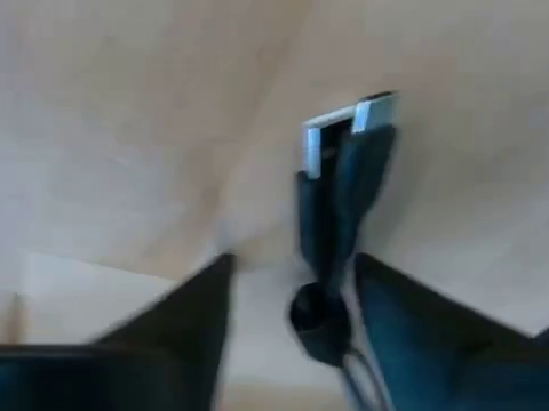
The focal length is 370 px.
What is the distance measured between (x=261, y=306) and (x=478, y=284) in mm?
62

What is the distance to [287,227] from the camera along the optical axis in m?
0.085

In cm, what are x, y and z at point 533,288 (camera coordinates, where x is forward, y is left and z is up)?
(11.1, -7.6, -2.4)

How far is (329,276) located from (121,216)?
0.171 ft

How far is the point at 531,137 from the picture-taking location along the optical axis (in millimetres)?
72

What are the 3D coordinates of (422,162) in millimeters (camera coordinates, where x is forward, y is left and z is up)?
(74, -29, 8)

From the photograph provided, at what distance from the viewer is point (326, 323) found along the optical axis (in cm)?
10.3

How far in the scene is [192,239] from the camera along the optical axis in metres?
0.084

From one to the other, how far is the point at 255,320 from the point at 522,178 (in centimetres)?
7.5

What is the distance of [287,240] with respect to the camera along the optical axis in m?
0.088

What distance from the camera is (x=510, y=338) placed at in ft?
0.203

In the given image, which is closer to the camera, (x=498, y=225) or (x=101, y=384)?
(x=101, y=384)

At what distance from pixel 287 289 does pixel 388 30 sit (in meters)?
0.066

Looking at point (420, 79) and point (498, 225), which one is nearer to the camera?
point (420, 79)

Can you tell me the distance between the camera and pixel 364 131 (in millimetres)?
68

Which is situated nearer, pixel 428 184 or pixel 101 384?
pixel 101 384

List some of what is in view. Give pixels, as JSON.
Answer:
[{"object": "silver plug", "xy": [341, 194]}]

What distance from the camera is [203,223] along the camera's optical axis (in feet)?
0.266
